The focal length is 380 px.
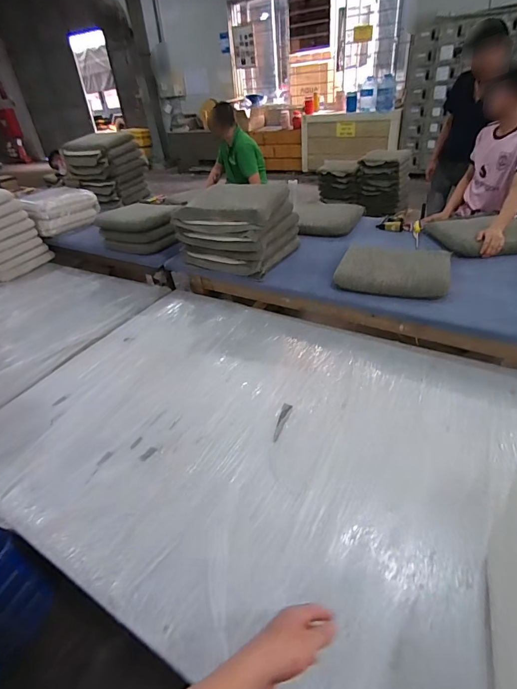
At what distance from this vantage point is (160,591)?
848 millimetres

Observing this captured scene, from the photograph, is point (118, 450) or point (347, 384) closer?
point (118, 450)

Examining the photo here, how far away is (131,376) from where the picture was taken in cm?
145.8

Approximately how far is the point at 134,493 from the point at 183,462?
15.7 centimetres

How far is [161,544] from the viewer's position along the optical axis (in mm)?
939

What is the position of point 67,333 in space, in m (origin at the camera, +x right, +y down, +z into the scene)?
(-0.878, -0.054, 1.707)

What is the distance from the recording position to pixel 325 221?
2.138 metres

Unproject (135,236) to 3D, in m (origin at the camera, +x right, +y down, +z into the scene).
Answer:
(-0.675, -0.598, 2.034)

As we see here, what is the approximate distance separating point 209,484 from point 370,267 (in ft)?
3.397

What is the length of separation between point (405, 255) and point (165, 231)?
1.194 m

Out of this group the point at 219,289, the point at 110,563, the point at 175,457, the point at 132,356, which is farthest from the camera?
the point at 219,289

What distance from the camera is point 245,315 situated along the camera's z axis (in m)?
1.716

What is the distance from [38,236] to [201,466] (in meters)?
2.108

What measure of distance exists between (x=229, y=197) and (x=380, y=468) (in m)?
1.265

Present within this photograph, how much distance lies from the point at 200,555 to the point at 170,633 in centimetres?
15.8

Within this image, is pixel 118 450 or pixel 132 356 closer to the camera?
pixel 118 450

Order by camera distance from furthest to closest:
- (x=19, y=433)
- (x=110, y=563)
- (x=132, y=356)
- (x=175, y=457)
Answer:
1. (x=132, y=356)
2. (x=19, y=433)
3. (x=175, y=457)
4. (x=110, y=563)

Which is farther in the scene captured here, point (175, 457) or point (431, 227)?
point (431, 227)

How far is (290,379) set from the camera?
4.477ft

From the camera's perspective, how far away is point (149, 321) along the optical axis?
177.5 cm

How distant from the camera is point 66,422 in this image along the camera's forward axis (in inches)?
50.79

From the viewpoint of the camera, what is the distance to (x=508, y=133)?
6.288ft

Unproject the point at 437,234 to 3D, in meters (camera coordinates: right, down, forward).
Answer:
(0.890, -0.551, 1.864)
